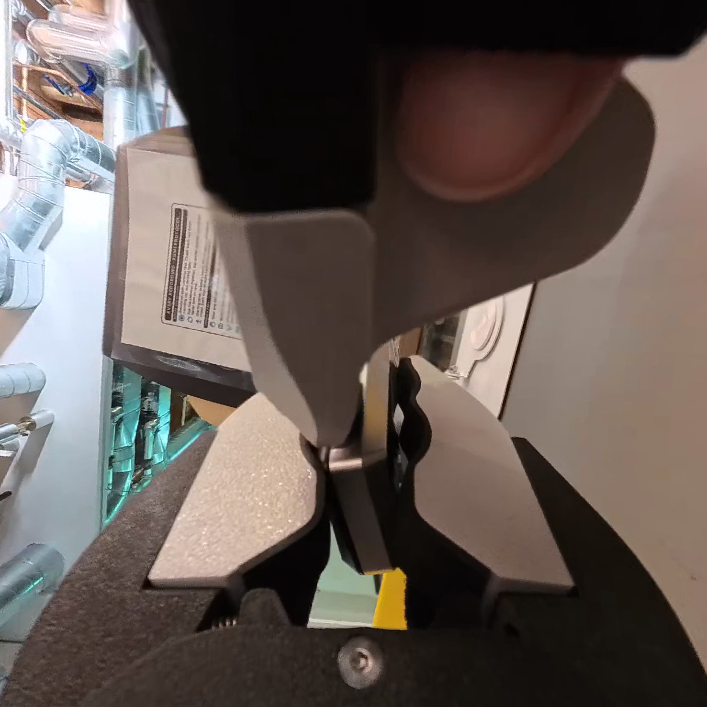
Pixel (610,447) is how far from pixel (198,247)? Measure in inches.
16.4 inches
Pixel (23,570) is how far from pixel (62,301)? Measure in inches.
72.8 inches
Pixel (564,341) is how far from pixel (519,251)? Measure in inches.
11.5 inches
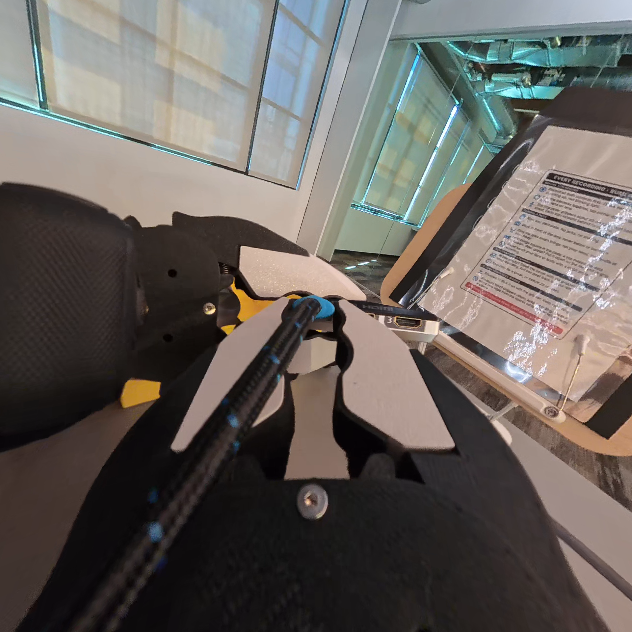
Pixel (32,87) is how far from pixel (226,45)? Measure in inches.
56.7 inches
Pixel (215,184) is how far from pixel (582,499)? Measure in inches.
122.9 inches
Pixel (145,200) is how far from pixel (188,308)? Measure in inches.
112.3 inches
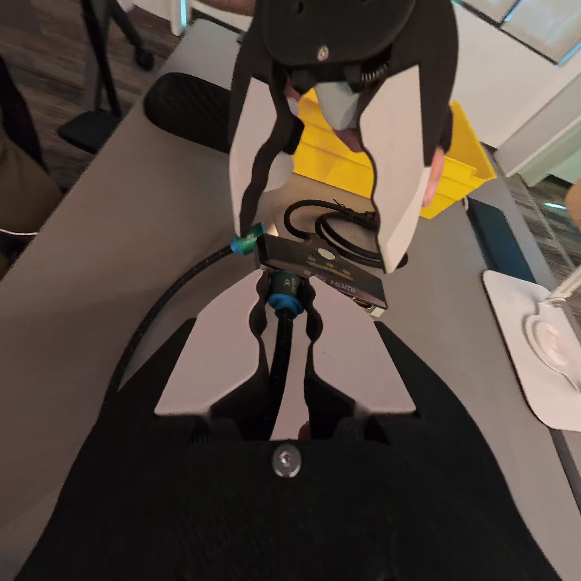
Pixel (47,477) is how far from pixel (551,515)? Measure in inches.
17.5 inches
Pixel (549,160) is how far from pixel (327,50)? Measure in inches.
152.7 inches
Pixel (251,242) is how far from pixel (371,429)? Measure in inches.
6.1 inches
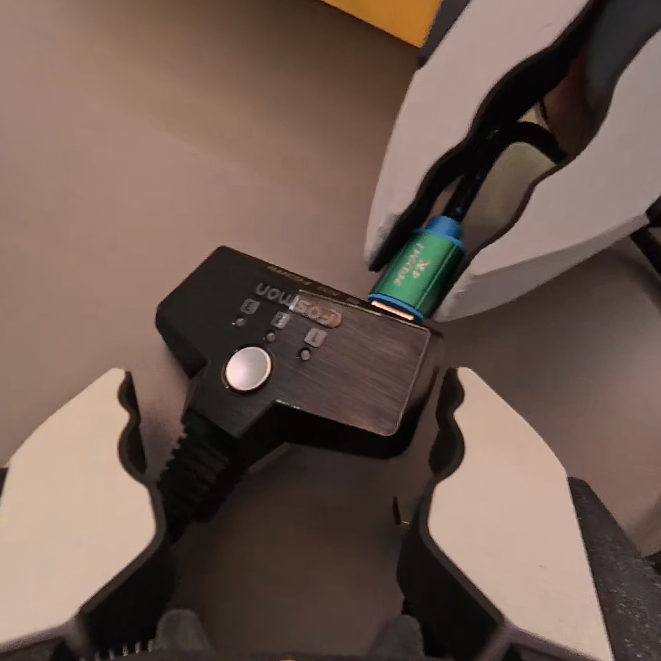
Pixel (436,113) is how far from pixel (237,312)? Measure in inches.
3.2 inches
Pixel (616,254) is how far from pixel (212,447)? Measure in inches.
8.5 inches
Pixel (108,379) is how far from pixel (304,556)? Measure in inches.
3.5 inches
